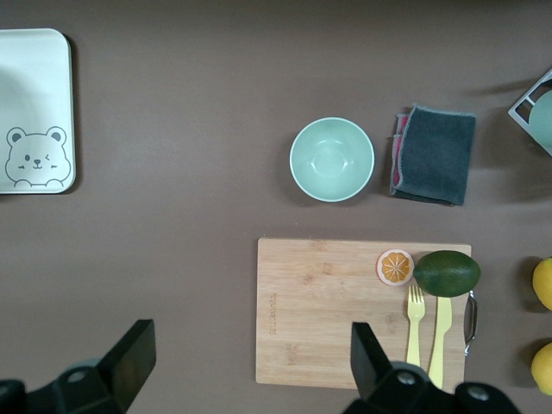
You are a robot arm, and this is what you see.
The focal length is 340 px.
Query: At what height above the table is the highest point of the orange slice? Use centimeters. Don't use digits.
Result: two centimetres
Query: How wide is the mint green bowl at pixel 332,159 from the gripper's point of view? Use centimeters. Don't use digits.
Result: twelve centimetres
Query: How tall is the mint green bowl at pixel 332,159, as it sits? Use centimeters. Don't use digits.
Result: five centimetres
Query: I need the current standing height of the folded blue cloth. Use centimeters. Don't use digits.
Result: four centimetres
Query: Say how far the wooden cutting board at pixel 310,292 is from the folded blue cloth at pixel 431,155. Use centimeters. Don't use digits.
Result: twenty-eight centimetres
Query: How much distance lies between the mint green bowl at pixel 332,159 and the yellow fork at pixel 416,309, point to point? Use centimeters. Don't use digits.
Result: twenty-six centimetres
